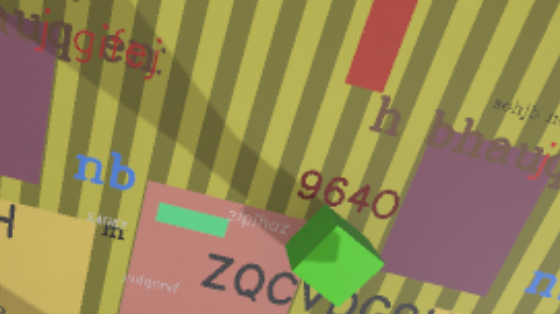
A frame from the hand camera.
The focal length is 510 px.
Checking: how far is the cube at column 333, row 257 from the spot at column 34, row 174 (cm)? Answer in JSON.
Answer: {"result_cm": 9.5}
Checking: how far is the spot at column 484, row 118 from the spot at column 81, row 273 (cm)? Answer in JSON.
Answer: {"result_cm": 13.3}
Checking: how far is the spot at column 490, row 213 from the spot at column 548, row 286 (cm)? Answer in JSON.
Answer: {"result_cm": 3.4}
